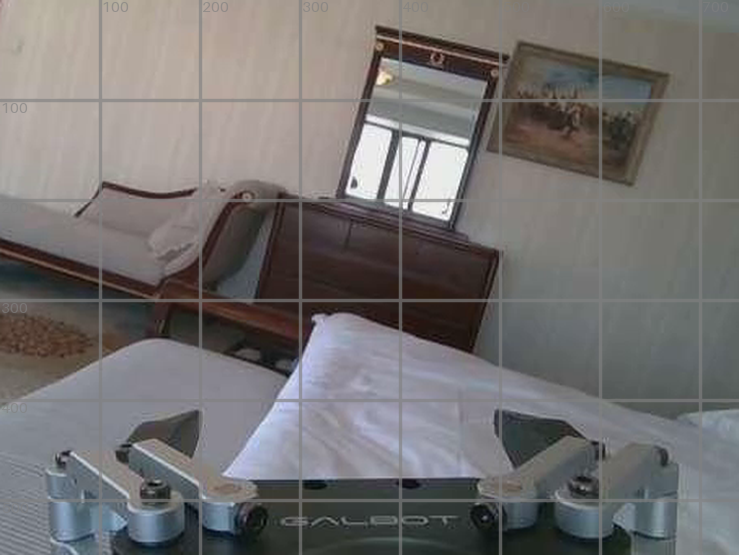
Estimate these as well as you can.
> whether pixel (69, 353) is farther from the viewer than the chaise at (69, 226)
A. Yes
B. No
B
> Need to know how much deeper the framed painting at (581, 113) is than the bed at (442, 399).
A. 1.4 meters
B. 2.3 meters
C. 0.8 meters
B
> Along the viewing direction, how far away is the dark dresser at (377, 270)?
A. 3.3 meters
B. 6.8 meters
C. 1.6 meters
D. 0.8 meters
A
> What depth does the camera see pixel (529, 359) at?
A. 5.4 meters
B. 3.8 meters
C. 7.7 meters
B
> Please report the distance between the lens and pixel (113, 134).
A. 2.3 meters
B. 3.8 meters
B
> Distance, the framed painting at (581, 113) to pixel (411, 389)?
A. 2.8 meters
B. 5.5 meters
A
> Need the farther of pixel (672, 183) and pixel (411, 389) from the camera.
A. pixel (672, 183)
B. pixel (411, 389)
A
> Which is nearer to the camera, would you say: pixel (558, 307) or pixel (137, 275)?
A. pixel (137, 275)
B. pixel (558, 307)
A
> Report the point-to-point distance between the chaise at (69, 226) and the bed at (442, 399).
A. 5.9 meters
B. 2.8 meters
B
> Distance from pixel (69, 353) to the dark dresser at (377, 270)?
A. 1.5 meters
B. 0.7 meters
A
